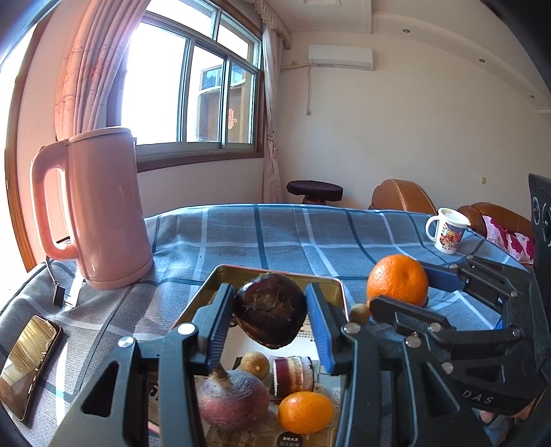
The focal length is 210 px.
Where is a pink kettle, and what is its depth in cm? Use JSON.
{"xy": [106, 209], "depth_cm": 22.6}
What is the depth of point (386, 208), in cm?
153.7
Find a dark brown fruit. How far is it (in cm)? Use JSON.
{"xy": [270, 314], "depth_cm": 10.8}
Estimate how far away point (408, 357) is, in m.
0.055
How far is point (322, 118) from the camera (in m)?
2.227
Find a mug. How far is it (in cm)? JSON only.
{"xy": [447, 233], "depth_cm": 38.7}
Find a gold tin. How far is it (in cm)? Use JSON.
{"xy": [214, 279], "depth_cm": 23.6}
